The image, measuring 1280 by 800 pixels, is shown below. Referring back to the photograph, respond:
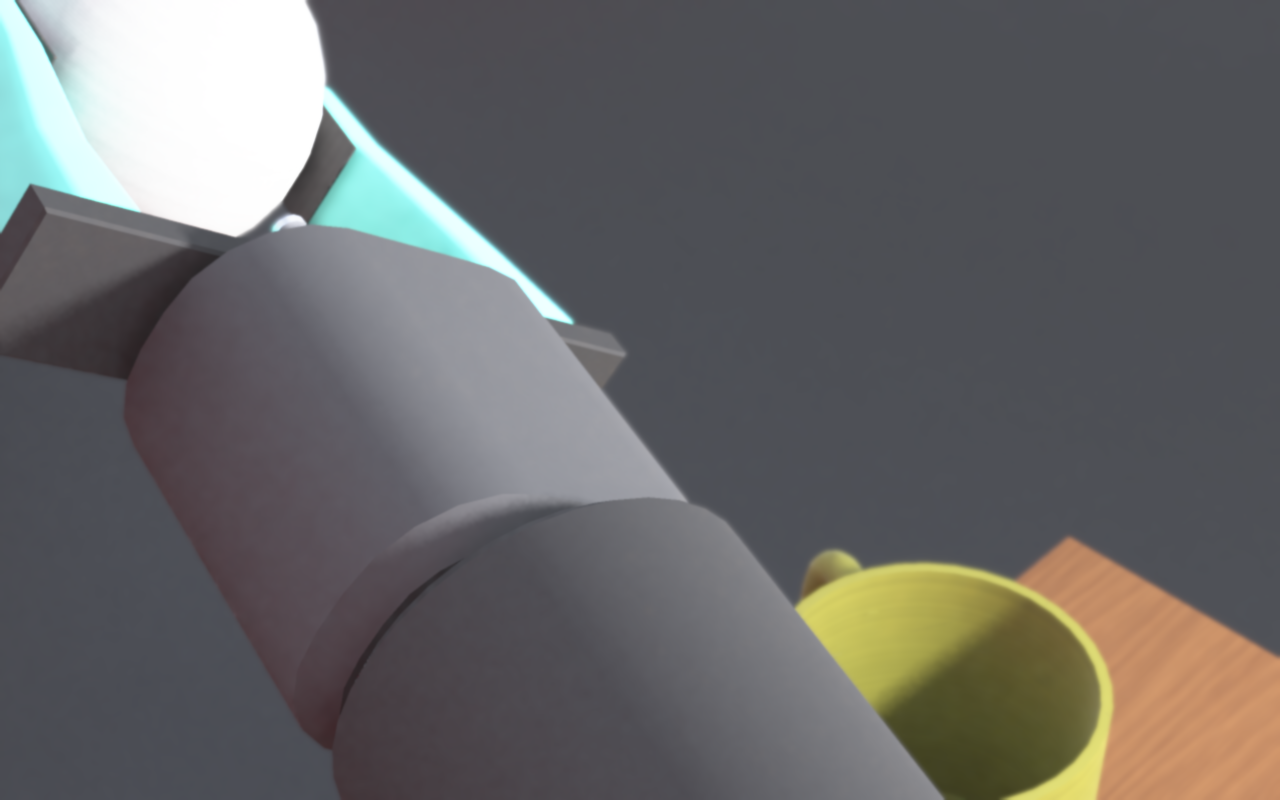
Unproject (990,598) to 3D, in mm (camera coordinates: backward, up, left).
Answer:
(-730, -55, -97)

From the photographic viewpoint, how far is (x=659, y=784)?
0.284 m

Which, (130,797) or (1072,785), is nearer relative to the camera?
(1072,785)

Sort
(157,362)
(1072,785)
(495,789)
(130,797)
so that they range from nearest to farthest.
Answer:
(495,789)
(157,362)
(1072,785)
(130,797)

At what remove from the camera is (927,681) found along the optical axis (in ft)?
2.482

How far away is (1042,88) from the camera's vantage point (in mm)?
2251

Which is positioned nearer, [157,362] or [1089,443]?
[157,362]

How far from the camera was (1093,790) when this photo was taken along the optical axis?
0.692 meters

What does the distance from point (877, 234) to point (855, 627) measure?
1365 millimetres

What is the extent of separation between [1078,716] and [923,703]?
0.186ft

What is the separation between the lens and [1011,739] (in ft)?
2.481

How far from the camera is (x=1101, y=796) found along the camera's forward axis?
31.07 inches

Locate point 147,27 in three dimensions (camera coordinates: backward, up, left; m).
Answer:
(-0.384, 0.054, 0.072)

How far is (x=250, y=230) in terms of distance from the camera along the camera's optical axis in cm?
207.0

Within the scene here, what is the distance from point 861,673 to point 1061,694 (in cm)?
5.8

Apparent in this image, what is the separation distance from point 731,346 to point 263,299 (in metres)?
1.637

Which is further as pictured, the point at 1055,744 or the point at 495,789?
the point at 1055,744

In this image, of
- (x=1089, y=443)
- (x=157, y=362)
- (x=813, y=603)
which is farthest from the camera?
(x=1089, y=443)

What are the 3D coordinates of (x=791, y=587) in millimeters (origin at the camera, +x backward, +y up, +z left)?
(-1769, -126, -102)

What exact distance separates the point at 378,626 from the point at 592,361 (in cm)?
9.8

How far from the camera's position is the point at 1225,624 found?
5.741 feet

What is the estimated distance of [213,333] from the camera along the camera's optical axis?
1.105 ft

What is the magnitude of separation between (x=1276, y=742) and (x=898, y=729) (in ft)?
0.412
